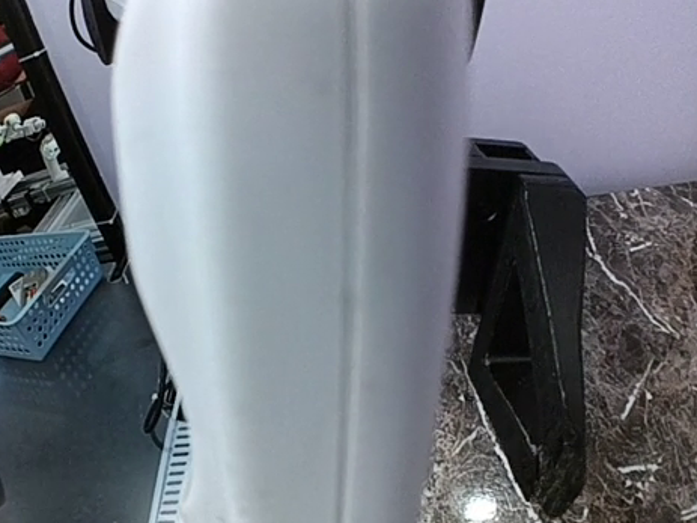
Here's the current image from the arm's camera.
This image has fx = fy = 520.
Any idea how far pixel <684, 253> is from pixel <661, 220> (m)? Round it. 0.07
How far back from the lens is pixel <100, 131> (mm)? 662
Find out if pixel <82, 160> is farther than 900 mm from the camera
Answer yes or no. no
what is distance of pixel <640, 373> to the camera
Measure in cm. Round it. 46
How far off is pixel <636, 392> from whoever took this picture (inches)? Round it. 17
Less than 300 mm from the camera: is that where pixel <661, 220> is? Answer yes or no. no
